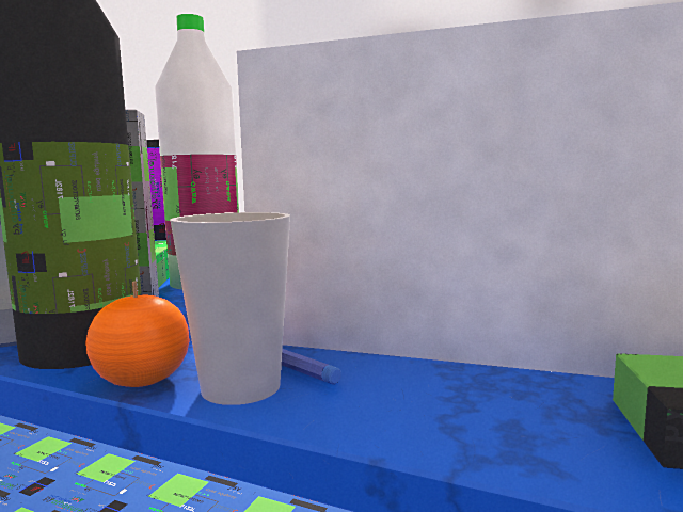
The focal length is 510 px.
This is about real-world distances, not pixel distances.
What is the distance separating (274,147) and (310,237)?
70 mm

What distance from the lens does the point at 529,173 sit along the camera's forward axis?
1.036 ft

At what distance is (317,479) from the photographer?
9.69 inches

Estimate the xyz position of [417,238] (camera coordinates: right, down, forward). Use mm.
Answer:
(52, -12, 345)

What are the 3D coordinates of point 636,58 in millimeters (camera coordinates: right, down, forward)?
(168, -113, 288)

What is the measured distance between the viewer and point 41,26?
12.53 inches

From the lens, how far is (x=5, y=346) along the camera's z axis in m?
0.401

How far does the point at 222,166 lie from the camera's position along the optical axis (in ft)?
1.905

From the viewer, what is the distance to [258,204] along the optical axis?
14.97 inches

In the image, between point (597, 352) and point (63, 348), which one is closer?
point (597, 352)

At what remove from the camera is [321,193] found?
1.190 ft

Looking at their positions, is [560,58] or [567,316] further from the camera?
[567,316]

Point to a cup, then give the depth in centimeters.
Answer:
[235,300], 27.6 centimeters

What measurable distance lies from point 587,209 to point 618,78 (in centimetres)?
7.7

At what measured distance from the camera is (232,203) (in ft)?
1.962

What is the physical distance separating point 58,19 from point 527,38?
0.294m

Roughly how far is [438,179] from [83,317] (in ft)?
0.858

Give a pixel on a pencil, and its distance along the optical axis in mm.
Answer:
[311, 367], 326 mm

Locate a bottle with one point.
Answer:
(194,133)

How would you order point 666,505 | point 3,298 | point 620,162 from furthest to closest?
point 3,298 → point 620,162 → point 666,505
